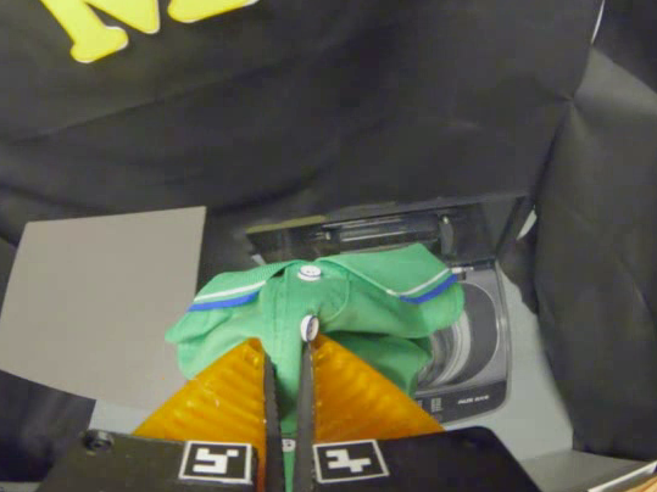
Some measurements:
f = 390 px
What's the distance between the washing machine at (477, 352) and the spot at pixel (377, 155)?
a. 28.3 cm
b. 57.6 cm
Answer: b.
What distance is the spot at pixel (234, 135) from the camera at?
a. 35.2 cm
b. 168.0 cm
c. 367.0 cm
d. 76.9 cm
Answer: d.
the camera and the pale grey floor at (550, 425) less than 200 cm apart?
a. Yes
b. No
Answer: a.
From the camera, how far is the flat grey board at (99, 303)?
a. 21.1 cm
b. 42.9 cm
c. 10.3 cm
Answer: b.
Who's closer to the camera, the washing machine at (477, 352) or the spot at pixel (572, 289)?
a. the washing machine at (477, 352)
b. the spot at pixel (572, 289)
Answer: a.
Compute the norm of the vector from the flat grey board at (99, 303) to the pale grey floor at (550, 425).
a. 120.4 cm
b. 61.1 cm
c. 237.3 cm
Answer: a.
